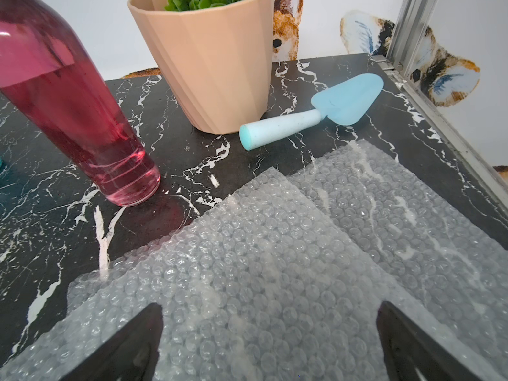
**gripper to the bubble wrap sheet @ (478, 288): go left or go right?**
right

**How far does the bubble wrap sheet @ (478, 288) lie from the point of view of this shot? Round it.**
roughly 15 centimetres

